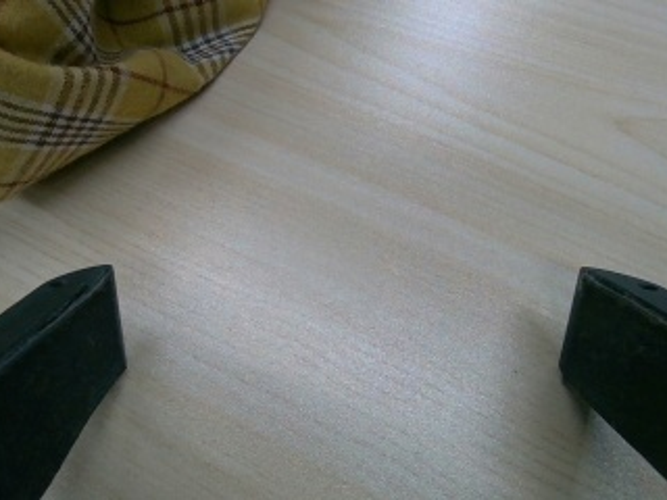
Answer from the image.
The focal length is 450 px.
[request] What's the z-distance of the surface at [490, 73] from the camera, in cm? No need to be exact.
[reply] 14
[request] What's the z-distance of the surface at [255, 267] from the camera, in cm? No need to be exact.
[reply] 11
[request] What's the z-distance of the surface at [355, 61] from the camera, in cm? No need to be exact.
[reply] 14
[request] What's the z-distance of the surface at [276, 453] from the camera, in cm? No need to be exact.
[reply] 9
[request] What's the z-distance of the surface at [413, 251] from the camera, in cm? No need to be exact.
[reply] 11
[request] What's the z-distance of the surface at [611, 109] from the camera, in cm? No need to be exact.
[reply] 14
